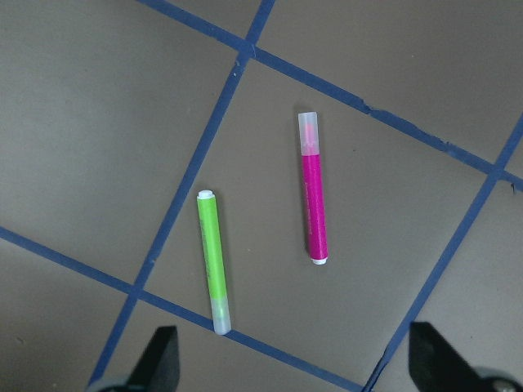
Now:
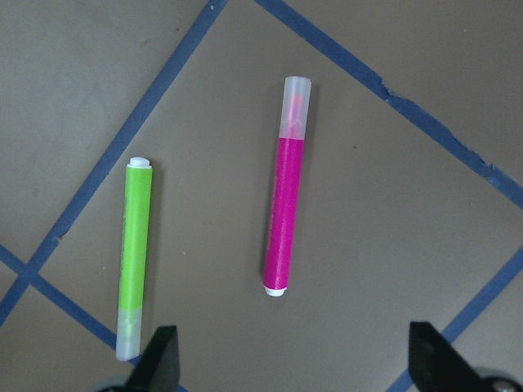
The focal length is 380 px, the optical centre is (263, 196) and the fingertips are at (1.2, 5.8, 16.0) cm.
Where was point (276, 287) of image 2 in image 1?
[321, 257]
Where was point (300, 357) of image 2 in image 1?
[345, 302]
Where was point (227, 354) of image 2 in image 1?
[293, 312]
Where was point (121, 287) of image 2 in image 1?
[210, 284]
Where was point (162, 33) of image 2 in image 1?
[202, 99]
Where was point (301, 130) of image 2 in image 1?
[317, 147]
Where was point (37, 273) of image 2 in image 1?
[142, 289]
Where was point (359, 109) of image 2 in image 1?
[351, 124]
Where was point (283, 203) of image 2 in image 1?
[315, 199]
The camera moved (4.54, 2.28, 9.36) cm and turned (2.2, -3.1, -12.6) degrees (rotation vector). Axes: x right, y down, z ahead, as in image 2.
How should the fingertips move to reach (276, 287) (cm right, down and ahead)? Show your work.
In image 1: (321, 257)
Lens distortion: small
Corrected for the turn = (321, 257) rotated by (-2.2, 3.1, 12.6) degrees = (326, 286)
Shift in x = 326 - 276 = 50 px
Pixels from centre = 326 - 263 = 63 px
Depth = (focal length * move right - pixels from centre * move ahead) / shift = (380 * 4.54 - 63 * 9.36) / 50 = (1725.2 - 589.68) / 50 = 1135.52 / 50 = 22.7 cm
Right of the camera = (x - centre x) * depth / focal length = (276 - 263) * 22.7 / 380 = 0.8 cm
Down from the camera = (y - centre y) * depth / focal length = (287 - 196) * 22.7 / 380 = 5.4 cm
Offset = (right, down, depth) - fingertips = (0.8, 5.4, 22.7) - (1.2, 5.8, 16.0) = (-0.4, -0.4, 6.7) cm
Between the fingers? no
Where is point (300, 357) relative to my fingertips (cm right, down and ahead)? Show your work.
In image 1: (345, 302)
Lens distortion: small
Corrected for the turn = (345, 302) rotated by (-2.2, 3.1, 12.6) degrees = (340, 337)
Shift in x = 340 - 300 = 40 px
Pixels from centre = 340 - 263 = 77 px
Depth = (focal length * move right - pixels from centre * move ahead) / shift = (380 * 4.54 - 77 * 9.36) / 40 = (1725.2 - 720.72) / 40 = 1004.48 / 40 = 25.1 cm
Right of the camera = (x - centre x) * depth / focal length = (300 - 263) * 25.1 / 380 = 2.4 cm
Down from the camera = (y - centre y) * depth / focal length = (357 - 196) * 25.1 / 380 = 10.6 cm
Offset = (right, down, depth) - fingertips = (2.4, 10.6, 25.1) - (1.2, 5.8, 16.0) = (1.2, 4.8, 9.1) cm
Between the fingers? no
